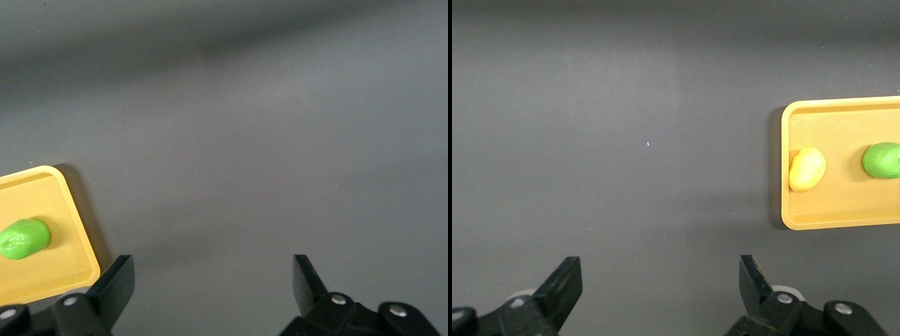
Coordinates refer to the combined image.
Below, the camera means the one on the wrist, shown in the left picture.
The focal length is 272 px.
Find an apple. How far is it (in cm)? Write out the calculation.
Position in the image: (24, 239)
Edge pixels: (14, 223), (30, 254)
Apparent size = sqrt((30 - 14)**2 + (254 - 223)**2) = 35 px
Real size ~ 6.8 cm
Distance = focal length * real size / apparent size = 272 * 6.8 / 35 = 52.8 cm
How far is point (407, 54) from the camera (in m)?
0.524
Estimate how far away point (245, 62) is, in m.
0.521
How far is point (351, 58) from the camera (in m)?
0.523
